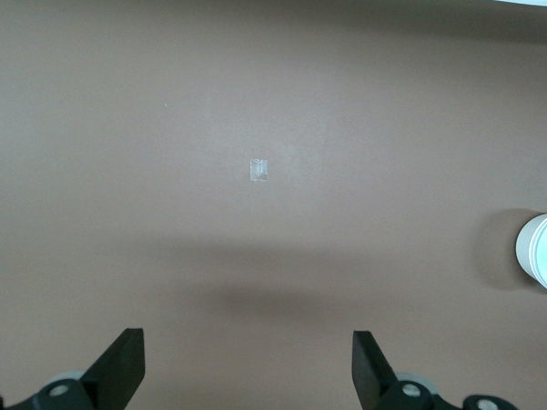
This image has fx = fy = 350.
Is the round white wall at pixel (541, 251) less than 30cm away from where the picture was taken?
Answer: no
So how far is the spot at (41, 330) from the round white wall at pixel (541, 251)?
Answer: approx. 71.2cm
depth of the spot at (298, 134)
Answer: approx. 50.4cm
Can you tell how far the spot at (41, 330) is from the camera?
Answer: approx. 51.4cm
What depth does the camera see the spot at (54, 41) at?
Answer: approx. 49.7cm
How far apart, point to point, are the spot at (298, 134) and the spot at (23, 111)?
Answer: approx. 39.7cm
Camera distance of the spot at (23, 111)?
Answer: approx. 50.1cm
